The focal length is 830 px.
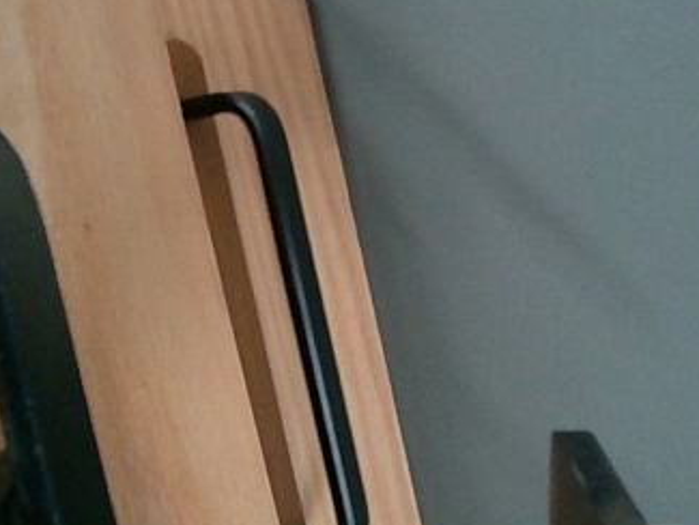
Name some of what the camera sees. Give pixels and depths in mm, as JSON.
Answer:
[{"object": "handle bar", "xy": [5, 289], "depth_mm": 125}]

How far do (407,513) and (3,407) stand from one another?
311mm

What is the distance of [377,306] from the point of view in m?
0.415

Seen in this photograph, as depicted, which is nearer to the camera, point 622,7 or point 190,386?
point 190,386

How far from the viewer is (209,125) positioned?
0.293 metres

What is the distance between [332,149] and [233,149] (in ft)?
0.317

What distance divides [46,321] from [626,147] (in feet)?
0.924

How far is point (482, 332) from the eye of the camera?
0.397 metres

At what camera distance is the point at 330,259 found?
1.238ft

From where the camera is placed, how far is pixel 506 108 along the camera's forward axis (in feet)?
1.202

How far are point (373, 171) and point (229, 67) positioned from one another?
10.7cm

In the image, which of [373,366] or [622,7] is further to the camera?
[373,366]

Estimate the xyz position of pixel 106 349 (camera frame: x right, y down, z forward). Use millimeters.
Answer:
(-60, 21, 208)

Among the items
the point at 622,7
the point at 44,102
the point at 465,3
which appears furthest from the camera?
the point at 465,3

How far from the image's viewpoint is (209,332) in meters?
0.252

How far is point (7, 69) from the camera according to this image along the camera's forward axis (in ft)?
0.630

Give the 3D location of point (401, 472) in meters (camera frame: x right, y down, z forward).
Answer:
(0.025, 0.100, 0.415)

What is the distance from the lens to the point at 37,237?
13.4 cm
